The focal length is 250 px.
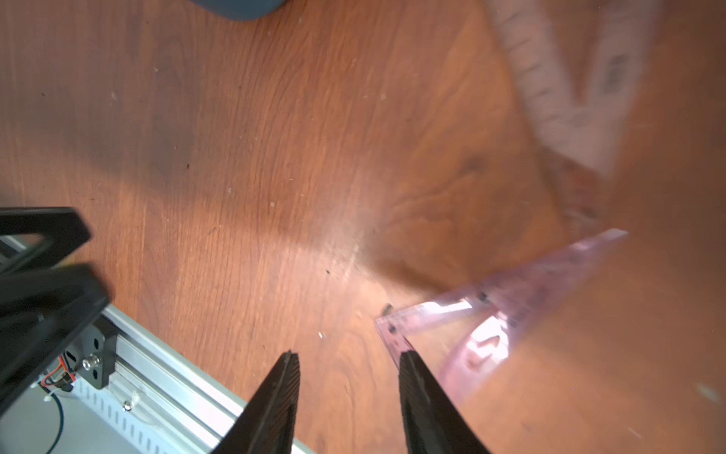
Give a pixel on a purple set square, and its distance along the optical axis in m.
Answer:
[490,314], 0.126 m

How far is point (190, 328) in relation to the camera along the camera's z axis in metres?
0.196

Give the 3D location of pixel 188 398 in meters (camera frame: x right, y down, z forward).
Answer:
(-0.138, 0.136, 0.212)

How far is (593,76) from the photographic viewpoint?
9.8cm

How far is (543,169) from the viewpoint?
4.26 inches

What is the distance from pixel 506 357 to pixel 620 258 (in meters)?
0.064

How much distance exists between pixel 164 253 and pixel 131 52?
126mm

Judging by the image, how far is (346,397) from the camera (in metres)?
0.162

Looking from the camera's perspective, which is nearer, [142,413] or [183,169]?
[183,169]

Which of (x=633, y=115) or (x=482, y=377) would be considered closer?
(x=633, y=115)

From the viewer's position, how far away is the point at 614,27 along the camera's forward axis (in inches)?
3.68

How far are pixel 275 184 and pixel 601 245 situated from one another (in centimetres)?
15.9

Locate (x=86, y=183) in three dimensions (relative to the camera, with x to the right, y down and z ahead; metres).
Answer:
(-0.211, -0.030, 0.200)

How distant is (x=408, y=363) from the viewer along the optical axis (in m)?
0.086

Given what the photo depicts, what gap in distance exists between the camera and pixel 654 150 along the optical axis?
0.316ft

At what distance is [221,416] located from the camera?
0.204 m

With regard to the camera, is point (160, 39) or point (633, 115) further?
point (160, 39)

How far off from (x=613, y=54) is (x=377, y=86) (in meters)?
0.090
